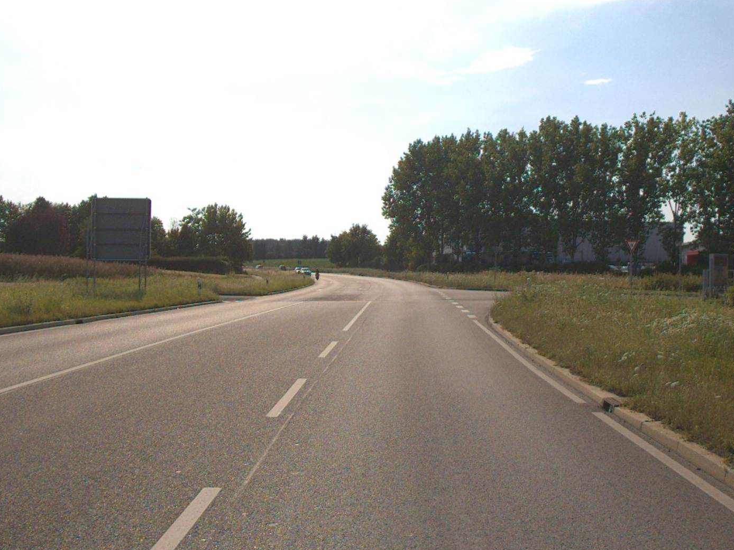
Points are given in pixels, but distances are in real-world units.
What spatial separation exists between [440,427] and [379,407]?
122cm

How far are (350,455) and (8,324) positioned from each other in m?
14.7

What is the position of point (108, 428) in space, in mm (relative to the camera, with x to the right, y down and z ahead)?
(-2443, 1379, 8148)

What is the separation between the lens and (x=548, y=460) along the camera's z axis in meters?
6.96

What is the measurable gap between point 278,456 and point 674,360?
6.55 meters

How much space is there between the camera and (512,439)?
7.78 meters

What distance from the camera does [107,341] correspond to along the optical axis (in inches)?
694

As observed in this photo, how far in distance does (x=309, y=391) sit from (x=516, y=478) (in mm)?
4732

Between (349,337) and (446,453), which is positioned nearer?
(446,453)

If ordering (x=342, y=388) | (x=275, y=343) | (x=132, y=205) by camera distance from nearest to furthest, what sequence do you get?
(x=342, y=388)
(x=275, y=343)
(x=132, y=205)

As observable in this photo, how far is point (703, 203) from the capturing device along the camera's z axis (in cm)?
7875

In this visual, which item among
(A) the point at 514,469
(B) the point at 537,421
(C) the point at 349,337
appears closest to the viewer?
(A) the point at 514,469

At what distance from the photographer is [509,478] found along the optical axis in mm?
6417

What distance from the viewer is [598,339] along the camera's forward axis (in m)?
15.1

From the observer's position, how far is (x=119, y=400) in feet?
32.4

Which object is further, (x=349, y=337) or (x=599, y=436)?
(x=349, y=337)

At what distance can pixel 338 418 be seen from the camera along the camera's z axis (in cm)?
884

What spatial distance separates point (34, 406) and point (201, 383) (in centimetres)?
239

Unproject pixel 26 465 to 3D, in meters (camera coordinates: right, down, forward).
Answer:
(-2.63, 1.40, 6.67)

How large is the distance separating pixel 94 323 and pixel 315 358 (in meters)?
11.2

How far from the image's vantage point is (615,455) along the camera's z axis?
23.8 ft

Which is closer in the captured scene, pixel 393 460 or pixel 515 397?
pixel 393 460

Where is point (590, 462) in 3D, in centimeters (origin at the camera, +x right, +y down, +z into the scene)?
(180, 144, 687)
